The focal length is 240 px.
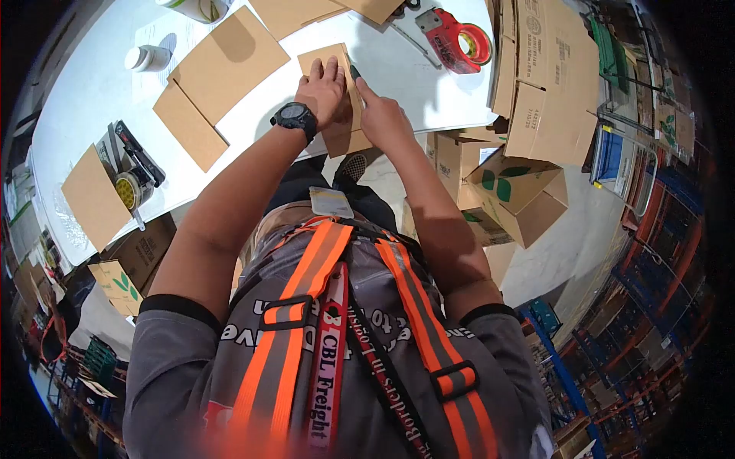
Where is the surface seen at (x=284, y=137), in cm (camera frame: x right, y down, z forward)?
(-10.1, -12.3, 27.6)

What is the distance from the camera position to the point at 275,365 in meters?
0.135

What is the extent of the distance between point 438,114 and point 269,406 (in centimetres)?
53.4

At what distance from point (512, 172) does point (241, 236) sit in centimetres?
92.0

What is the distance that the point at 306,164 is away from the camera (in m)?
0.733

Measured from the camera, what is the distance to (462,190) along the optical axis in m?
0.934

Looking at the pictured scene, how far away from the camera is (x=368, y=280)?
0.253 meters

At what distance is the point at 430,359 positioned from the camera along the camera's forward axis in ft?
0.587

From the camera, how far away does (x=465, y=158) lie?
84.3 centimetres

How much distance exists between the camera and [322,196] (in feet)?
1.348

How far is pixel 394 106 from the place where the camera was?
0.998 feet

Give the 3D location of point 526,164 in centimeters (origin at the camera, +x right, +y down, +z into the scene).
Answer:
(63.0, -26.3, 71.6)

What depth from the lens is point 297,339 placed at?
0.496 feet

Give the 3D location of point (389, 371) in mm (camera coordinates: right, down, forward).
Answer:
(21, 110, 161)

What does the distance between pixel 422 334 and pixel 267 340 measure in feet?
0.447
